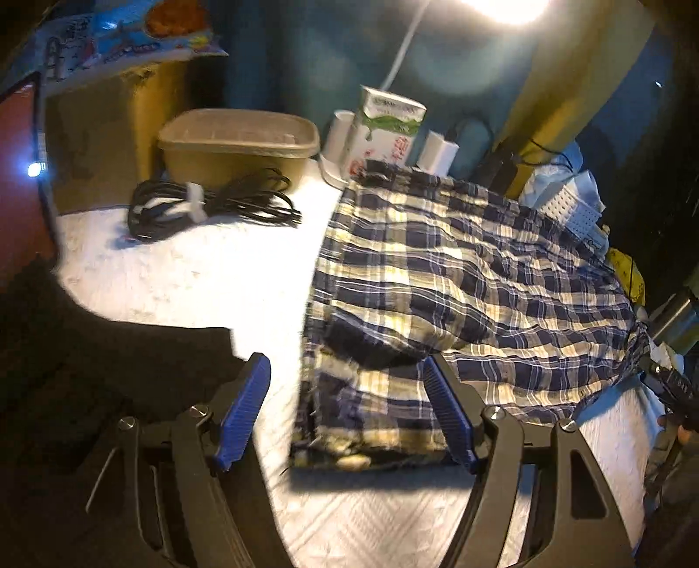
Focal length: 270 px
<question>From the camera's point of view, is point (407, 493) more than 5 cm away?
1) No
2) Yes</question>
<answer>2)</answer>
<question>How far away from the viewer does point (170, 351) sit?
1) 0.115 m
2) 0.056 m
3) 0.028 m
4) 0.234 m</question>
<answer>1)</answer>
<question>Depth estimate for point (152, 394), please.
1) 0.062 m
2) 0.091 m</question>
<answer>2)</answer>
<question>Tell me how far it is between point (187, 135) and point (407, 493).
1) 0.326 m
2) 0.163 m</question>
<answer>1)</answer>
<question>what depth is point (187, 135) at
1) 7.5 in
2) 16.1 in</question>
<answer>1)</answer>
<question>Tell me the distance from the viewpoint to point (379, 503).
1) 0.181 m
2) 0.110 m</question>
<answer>2)</answer>
